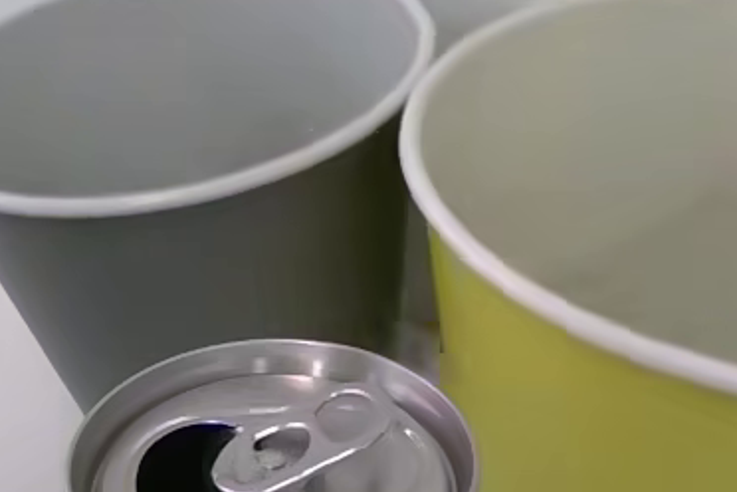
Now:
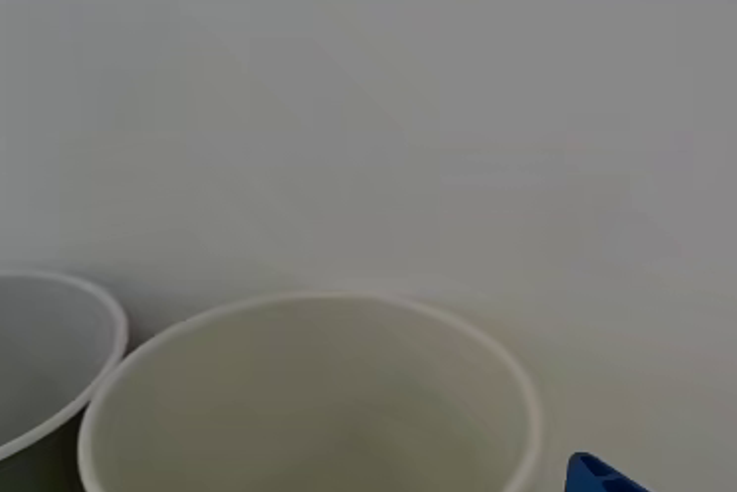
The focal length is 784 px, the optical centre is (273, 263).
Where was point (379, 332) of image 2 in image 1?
out of view
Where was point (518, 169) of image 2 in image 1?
out of view
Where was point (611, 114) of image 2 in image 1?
out of view
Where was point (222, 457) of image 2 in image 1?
[539, 213]
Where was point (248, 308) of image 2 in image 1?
out of view
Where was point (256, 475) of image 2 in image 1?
[575, 243]
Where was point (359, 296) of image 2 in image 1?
out of view
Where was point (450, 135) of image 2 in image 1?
out of view
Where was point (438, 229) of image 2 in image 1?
out of view
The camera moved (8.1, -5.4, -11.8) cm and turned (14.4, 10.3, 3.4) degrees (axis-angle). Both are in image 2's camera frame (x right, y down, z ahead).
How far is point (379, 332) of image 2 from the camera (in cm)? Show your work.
Same point in image 1: out of view, so can't triangulate
Depth by eye ~ 43.6 cm
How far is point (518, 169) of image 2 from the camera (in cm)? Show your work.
Same point in image 1: out of view, so can't triangulate
Depth by eye ~ 38.0 cm
